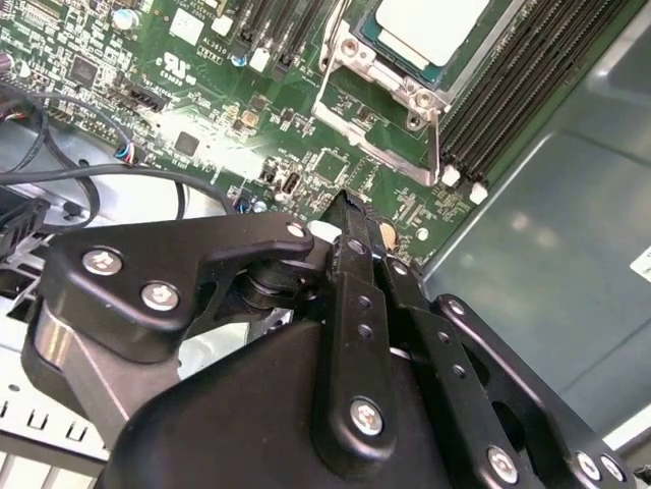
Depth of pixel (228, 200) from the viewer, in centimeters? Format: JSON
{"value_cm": 22}

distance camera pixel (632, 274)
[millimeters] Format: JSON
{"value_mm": 144}

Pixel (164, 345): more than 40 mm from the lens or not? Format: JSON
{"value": true}

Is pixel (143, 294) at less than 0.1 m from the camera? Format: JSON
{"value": true}

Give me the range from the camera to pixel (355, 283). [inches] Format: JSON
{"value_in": 4}

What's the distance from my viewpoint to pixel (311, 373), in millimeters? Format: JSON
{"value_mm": 77}

